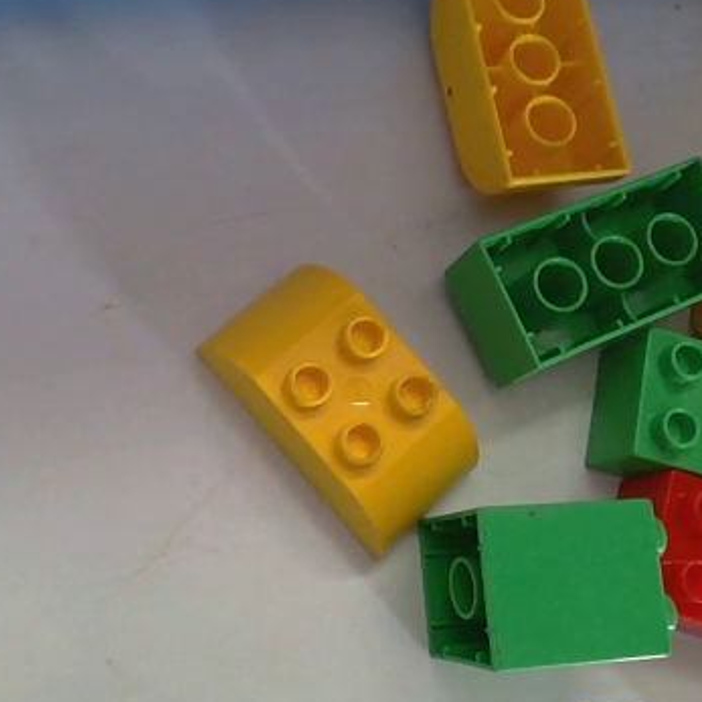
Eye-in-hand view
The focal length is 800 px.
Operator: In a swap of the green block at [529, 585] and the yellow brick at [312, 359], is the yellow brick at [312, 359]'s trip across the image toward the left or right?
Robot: right
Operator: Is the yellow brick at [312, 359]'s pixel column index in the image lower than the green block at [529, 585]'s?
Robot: yes
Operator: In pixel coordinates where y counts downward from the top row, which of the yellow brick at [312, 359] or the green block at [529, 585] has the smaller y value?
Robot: the yellow brick
